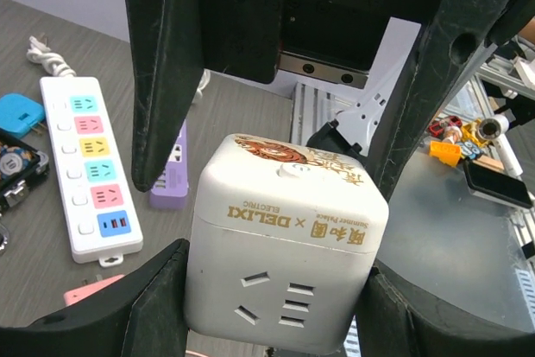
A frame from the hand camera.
Measured across, the white plug adapter comes to 2 inches.
